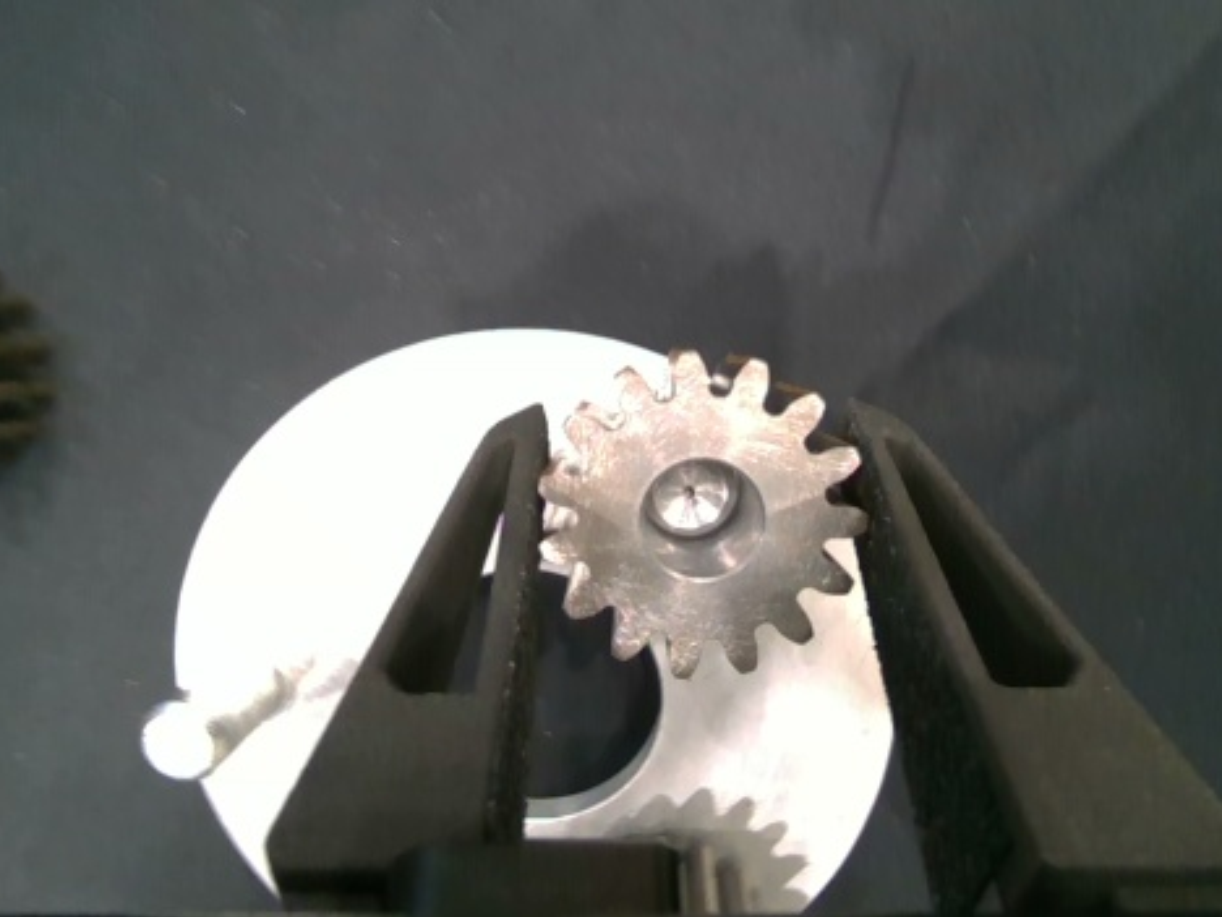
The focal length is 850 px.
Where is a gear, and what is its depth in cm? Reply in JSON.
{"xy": [690, 484], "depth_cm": 10.9}
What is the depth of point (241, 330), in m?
0.159
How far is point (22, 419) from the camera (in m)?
0.160
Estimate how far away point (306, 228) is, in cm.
15.5
